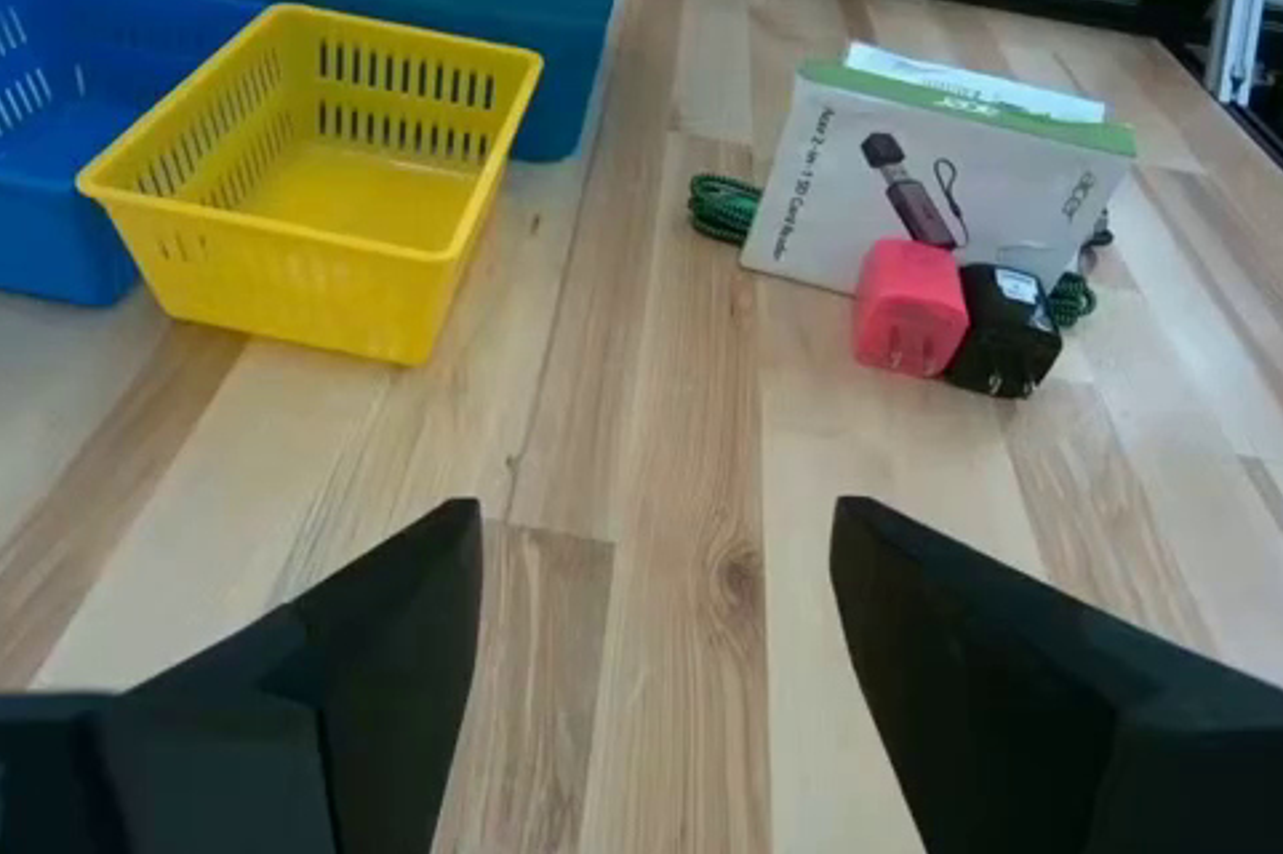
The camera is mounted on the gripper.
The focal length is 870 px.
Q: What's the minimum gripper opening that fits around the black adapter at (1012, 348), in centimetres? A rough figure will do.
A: Something like 3 cm.
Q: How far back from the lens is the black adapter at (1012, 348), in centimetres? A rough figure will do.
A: Maybe 30 cm.
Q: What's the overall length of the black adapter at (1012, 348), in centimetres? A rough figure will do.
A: Looks like 5 cm.
